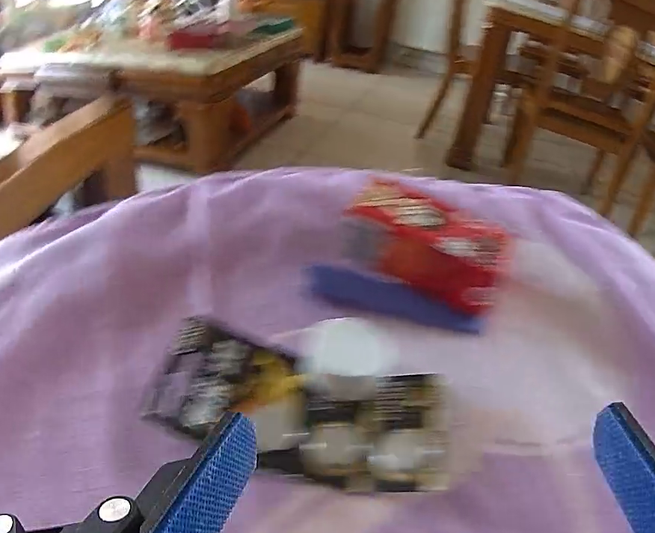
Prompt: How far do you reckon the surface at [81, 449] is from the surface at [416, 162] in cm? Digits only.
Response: 193.6

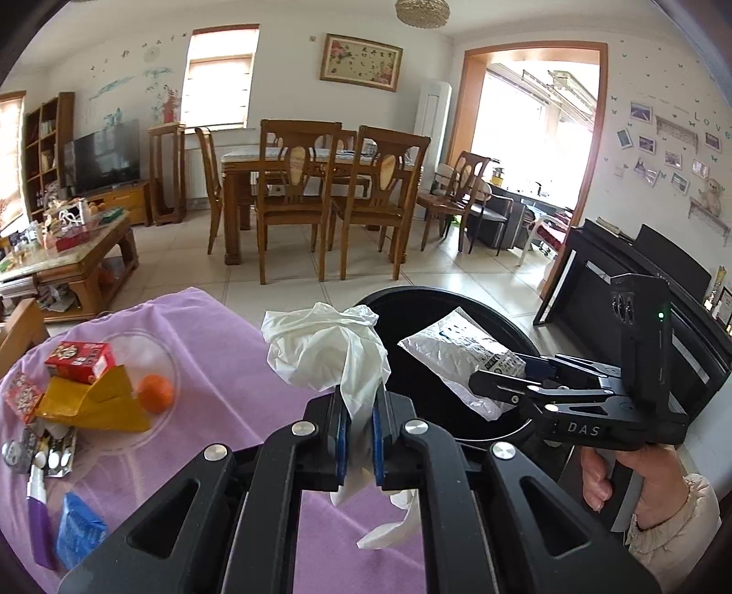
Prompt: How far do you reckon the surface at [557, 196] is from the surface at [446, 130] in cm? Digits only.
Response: 218.4

